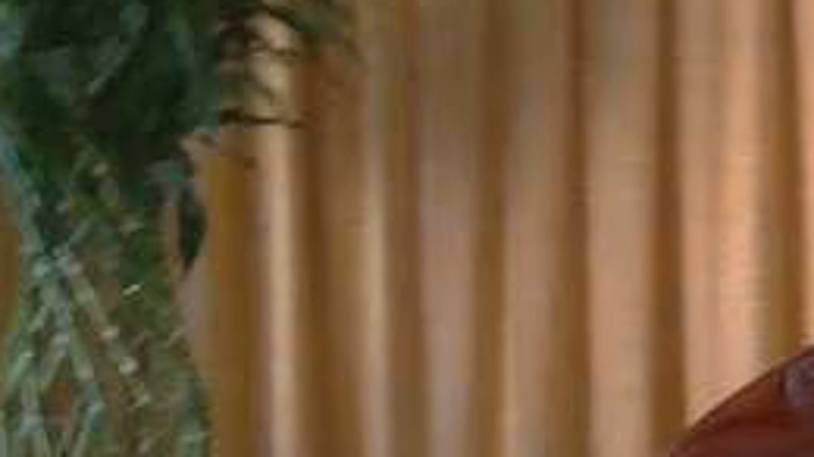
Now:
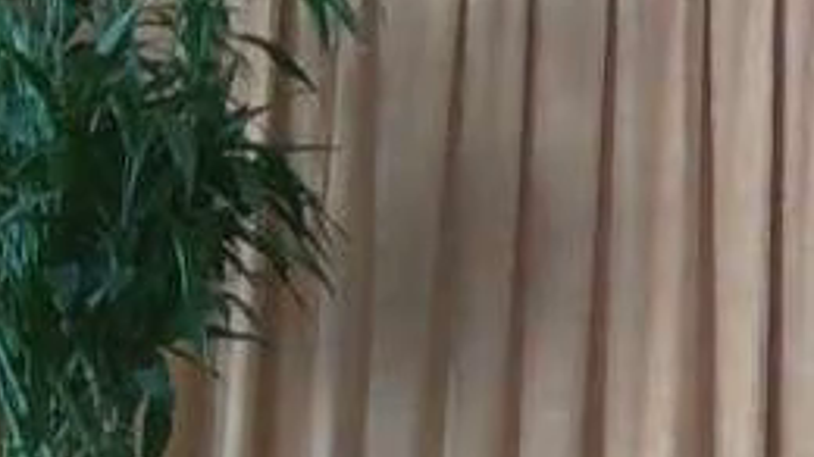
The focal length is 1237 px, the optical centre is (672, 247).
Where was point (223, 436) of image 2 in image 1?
[275, 230]
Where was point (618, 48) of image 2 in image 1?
out of view
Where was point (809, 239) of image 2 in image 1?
out of view
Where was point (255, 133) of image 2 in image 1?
out of view
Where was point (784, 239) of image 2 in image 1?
out of view
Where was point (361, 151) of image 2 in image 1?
out of view
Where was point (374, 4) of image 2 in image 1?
out of view
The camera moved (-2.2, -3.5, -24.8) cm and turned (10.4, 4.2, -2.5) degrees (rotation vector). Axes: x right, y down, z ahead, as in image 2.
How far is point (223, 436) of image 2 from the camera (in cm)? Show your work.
In image 1: (275, 230)
Lens distortion: small
Corrected for the turn = (275, 230) rotated by (-10.4, -4.2, 2.5) degrees = (162, 439)
Shift in x = 162 - 223 = -61 px
Pixels from centre = 162 - 672 = -510 px
Depth = (focal length * move right - pixels from centre * move ahead) / shift = (1237 * (-2.2) - (-510) * (-24.8)) / (-61) = (-2721.4 - 12648) / (-61) = -15369.4 / (-61) = 252.0 cm
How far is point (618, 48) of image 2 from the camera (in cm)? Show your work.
In image 1: out of view, so can't triangulate
Estimated depth ≈ 262.1 cm
